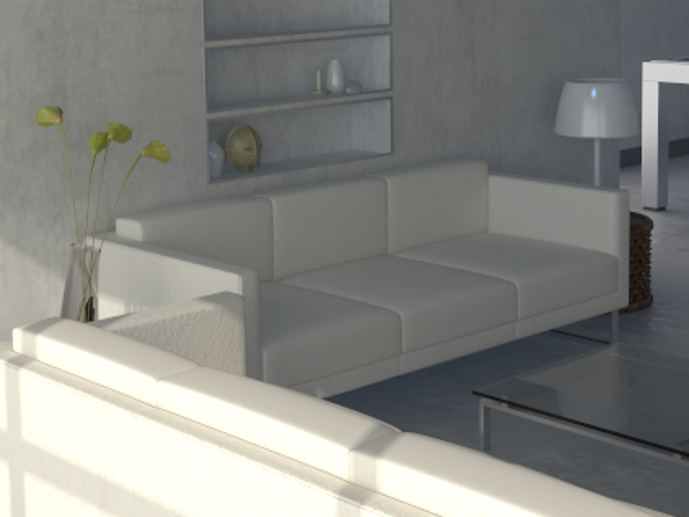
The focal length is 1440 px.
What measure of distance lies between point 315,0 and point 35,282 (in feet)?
5.56

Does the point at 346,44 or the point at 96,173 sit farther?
the point at 346,44

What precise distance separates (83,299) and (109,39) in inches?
38.1

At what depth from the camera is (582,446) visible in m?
4.50

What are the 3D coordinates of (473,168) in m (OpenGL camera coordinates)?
(0.50, 0.35, -5.69)

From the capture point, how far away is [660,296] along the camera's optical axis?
6.27 meters

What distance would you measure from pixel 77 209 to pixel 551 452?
168cm

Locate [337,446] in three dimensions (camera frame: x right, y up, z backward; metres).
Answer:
(-0.01, -0.33, -2.62)

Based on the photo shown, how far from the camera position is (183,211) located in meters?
4.74

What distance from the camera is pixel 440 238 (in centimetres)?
561

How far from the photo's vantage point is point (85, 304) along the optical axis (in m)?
4.20

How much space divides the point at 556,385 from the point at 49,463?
1.78m

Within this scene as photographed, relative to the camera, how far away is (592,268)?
5282mm

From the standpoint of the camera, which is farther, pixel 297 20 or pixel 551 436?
pixel 297 20

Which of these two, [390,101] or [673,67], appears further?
[673,67]

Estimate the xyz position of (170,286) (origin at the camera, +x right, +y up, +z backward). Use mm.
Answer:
(-529, -84, -4385)

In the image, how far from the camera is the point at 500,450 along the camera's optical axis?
446 cm

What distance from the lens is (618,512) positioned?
2300 mm

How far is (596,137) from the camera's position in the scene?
587cm

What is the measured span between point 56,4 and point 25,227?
28.4 inches

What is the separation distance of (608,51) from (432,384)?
7.24 feet

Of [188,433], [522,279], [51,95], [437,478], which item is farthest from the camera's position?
[522,279]

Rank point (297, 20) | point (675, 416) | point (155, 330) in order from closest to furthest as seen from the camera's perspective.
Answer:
point (155, 330), point (675, 416), point (297, 20)
